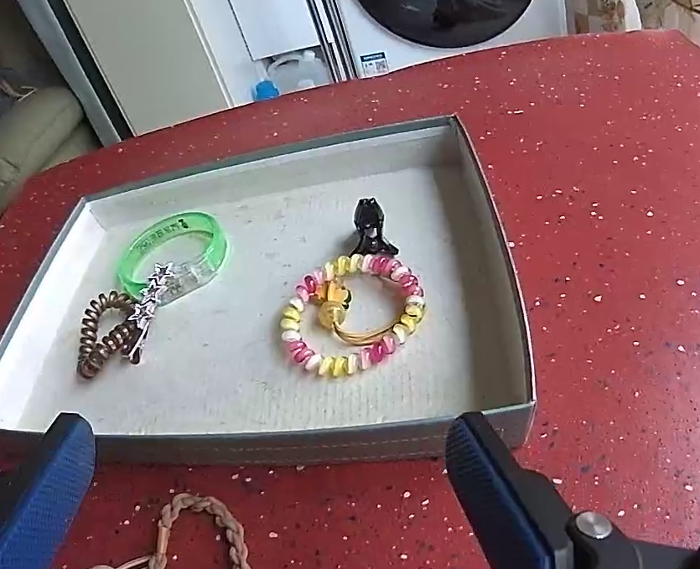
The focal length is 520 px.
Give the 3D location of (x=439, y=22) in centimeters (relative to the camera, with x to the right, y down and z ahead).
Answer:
(24.5, -64.9, 116.3)

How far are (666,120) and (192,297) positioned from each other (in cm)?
36.3

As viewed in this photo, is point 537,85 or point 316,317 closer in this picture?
point 316,317

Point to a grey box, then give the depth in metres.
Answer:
(247,450), 0.200 metres

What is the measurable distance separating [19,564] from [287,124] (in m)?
0.415

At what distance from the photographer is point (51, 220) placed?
42.9 cm

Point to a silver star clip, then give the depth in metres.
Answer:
(148, 311), 0.279 metres

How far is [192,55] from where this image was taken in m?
0.967

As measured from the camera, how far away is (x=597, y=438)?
0.193 metres

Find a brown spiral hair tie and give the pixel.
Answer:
(105, 335)

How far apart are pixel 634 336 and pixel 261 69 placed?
1310mm

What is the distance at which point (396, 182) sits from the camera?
33.3 cm

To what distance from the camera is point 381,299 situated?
266mm

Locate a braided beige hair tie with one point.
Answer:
[204, 557]

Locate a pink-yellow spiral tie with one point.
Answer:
[355, 323]

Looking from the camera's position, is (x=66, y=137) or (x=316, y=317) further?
(x=66, y=137)

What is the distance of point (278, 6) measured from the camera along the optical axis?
3.880ft

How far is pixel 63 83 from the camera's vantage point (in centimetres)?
104.9

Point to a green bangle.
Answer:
[176,240]

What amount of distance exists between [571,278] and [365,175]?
15.6 cm

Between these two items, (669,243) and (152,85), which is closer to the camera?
(669,243)

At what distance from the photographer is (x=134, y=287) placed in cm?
29.3

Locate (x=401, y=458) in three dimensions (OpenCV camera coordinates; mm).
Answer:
(23, 71, 203)
